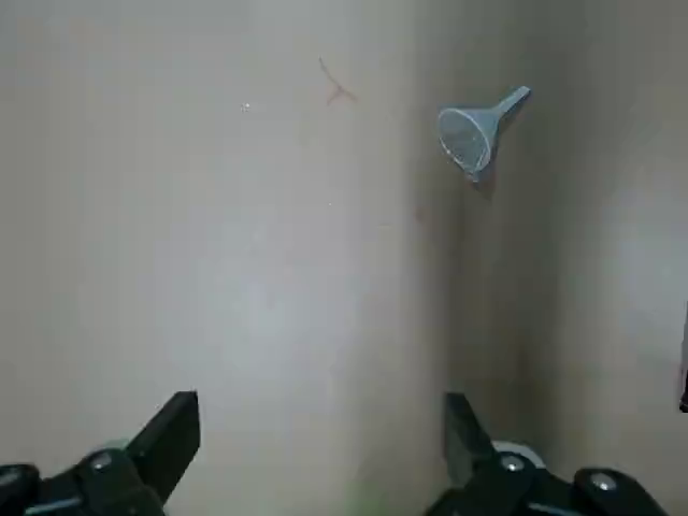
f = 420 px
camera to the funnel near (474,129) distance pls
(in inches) around 22.3 inches
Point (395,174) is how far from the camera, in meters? around 0.577 meters
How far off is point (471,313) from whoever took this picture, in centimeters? around 61.0 centimeters
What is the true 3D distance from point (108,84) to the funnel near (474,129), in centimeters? around 50.3 centimeters
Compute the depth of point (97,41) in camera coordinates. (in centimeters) around 55.4 centimeters
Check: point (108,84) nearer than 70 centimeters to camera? yes
